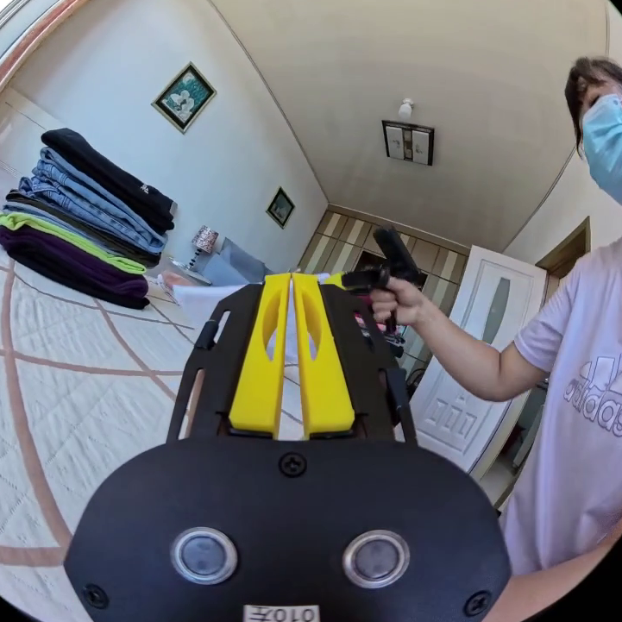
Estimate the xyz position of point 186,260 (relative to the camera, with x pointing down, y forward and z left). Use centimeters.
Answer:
(-52.8, 234.5, 133.9)

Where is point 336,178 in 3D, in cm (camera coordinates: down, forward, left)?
(-217.9, 362.3, -47.4)

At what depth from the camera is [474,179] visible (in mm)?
2237

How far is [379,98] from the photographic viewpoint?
1828mm

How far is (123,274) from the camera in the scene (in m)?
0.422

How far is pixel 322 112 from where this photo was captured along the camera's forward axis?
2.322 meters

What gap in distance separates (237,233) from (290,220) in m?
1.158

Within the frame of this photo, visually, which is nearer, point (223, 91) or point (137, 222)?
point (137, 222)

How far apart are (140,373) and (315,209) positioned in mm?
4465

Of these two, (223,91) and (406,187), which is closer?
(223,91)

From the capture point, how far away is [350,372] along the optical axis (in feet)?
0.261

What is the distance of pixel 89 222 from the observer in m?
0.325

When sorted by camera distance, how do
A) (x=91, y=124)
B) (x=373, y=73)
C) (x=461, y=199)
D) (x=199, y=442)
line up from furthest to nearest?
1. (x=461, y=199)
2. (x=373, y=73)
3. (x=91, y=124)
4. (x=199, y=442)

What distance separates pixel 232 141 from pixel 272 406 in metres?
2.936

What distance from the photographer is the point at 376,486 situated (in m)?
0.048

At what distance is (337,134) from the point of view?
260.7 centimetres

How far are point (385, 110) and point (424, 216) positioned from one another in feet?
6.477

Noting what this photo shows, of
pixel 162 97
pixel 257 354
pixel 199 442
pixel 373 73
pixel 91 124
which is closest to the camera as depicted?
pixel 199 442

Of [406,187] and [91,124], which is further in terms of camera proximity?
[406,187]

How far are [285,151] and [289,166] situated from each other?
0.245 m

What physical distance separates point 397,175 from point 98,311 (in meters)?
3.581

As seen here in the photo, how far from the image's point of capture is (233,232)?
2.800 meters

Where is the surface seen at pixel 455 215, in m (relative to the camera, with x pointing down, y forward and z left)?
(-1.334, 3.076, -2.198)
